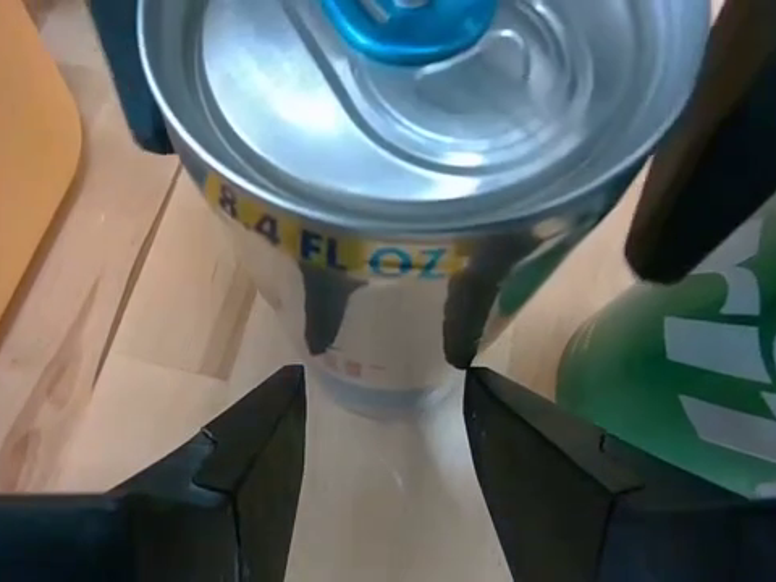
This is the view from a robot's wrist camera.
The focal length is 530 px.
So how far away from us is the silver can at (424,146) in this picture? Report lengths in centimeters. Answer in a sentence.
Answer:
In this image, the depth of the silver can at (424,146) is roughly 5.7 cm.
